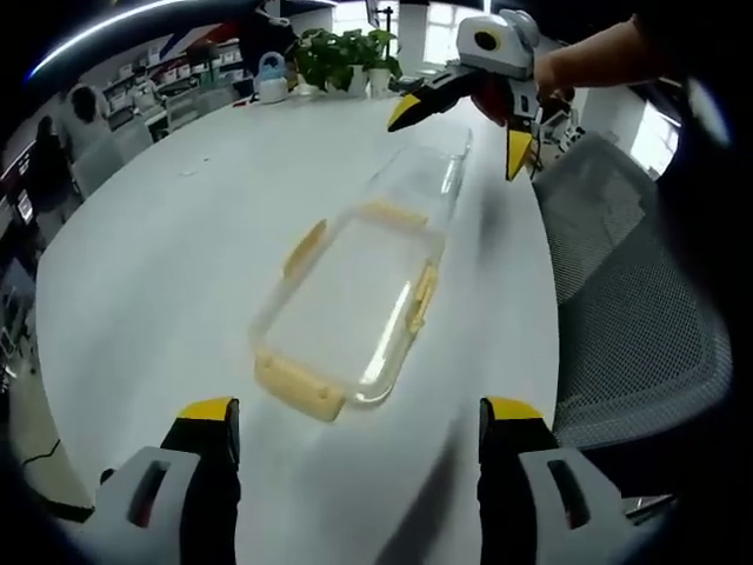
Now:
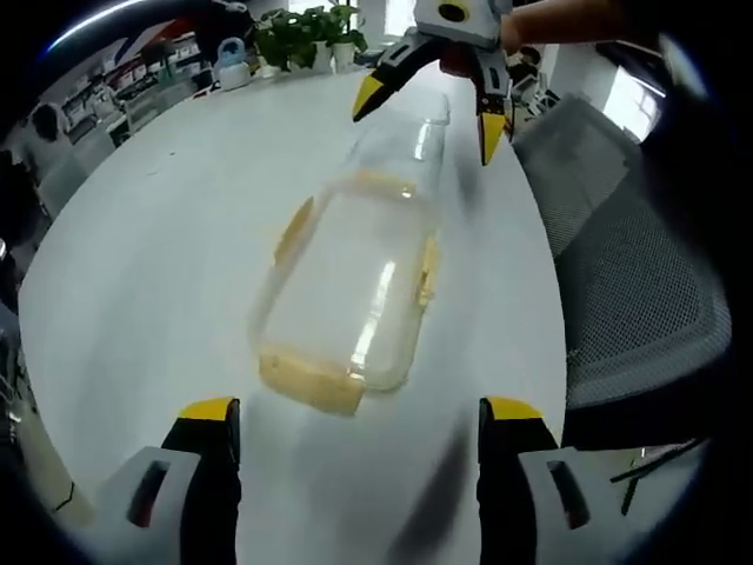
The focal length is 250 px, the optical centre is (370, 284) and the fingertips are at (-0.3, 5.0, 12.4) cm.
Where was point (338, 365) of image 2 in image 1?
[326, 375]
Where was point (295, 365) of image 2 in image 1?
[289, 369]
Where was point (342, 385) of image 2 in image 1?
[324, 394]
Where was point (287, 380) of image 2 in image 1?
[279, 382]
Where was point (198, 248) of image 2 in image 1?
[217, 252]
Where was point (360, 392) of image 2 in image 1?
[341, 402]
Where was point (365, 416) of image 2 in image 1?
[346, 424]
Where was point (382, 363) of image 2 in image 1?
[367, 377]
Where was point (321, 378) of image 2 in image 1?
[307, 385]
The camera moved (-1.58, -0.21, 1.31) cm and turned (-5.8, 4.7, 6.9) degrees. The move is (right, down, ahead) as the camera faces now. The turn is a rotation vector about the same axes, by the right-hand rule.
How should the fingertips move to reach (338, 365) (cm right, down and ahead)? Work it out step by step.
In image 1: (326, 375)
Lens distortion: small
Without the rotation = (326, 375) rotated by (5.8, -4.7, -6.9) degrees = (316, 354)
Disparity in x = 316 - 338 = -22 px
Pixels from centre = 316 - 370 = -54 px
Depth = (focal length × move right - pixels from centre × move ahead) / disparity = (250 × (-1.58) - (-54) × 1.31) / (-22) = (-395 - (-70.74)) / (-22) = -324.26 / (-22) = 14.7 cm
Right of the camera ≈ -1.9 cm
Down from the camera ≈ 5.0 cm
Offset = (right, down, depth) - fingertips = (-1.9, 5.0, 14.7) - (-0.3, 5.0, 12.4) = (-1.6, 0.0, 2.3) cm
Would the fingertips close on that exact spot? no
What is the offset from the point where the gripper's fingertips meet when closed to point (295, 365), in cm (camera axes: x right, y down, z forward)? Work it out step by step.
In image 1: (289, 369)
Lens distortion: too large to triangulate
Depth ≈ 13.9 cm
Right of the camera ≈ -4.4 cm
Down from the camera ≈ 4.8 cm
Offset = (right, down, depth) - fingertips = (-4.4, 4.8, 13.9) - (-0.3, 5.0, 12.4) = (-4.1, -0.2, 1.5) cm
Would the fingertips close on that exact spot? maybe
